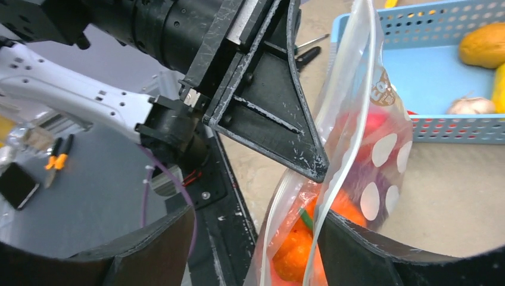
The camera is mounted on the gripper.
Along the direction of approach, how far does the garlic bulb at x=476, y=105 lie ahead of the tips? Answer in centimetres.
About 20.0 centimetres
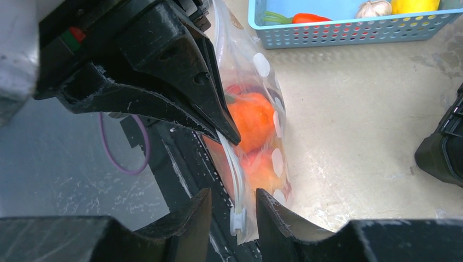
Along the direction of approach, how far does the blue basket at x=412, y=27 lie ahead of the tips? Answer in centimetres.
About 26.9 centimetres
